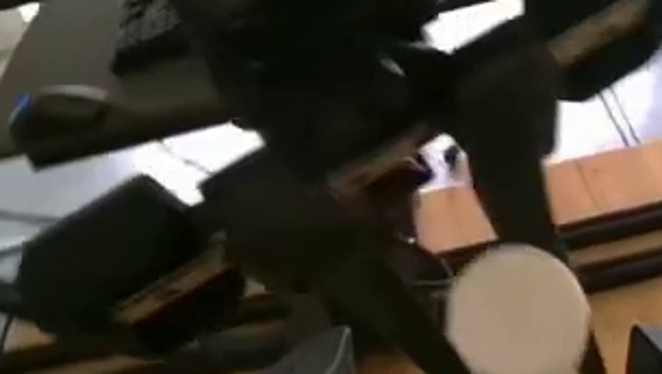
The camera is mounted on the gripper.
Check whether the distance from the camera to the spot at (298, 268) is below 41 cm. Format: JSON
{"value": true}
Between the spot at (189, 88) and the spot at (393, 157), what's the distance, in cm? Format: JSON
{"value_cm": 74.1}
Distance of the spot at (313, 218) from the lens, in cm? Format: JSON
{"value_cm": 18.2}
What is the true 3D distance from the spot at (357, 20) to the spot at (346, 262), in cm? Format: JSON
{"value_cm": 6.1}
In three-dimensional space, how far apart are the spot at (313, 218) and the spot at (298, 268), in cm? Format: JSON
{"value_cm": 1.4}
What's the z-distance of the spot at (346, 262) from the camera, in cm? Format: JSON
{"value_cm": 18.3}
